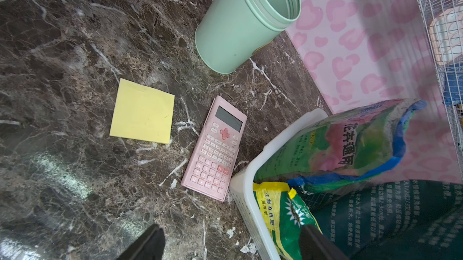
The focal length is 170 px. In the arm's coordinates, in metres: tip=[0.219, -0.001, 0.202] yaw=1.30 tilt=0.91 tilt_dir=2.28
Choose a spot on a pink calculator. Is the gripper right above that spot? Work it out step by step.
Pink calculator: at (214, 148)
Where the gripper would land: (153, 201)
Error right in the image: about 0.084 m
Error up in the image: about 0.077 m
Image right, in the arm's axes = (cos(yaw), sin(yaw)) = (cos(1.30), sin(1.30)) = (0.267, 0.964)
Image up, in the arm's axes = (-sin(yaw), cos(yaw)) = (-0.964, 0.267)
Move = error right * image right + error up * image up = 0.084 * (0.267, 0.964) + 0.077 * (-0.964, 0.267) = (-0.052, 0.102) m
New position = tip + move = (0.219, -0.001) + (-0.052, 0.102) = (0.167, 0.101) m
Distance to move = sqrt((-0.052)^2 + 0.102^2) = 0.114 m
Lined up (within 0.02 m)? 0.114 >= 0.02, so no
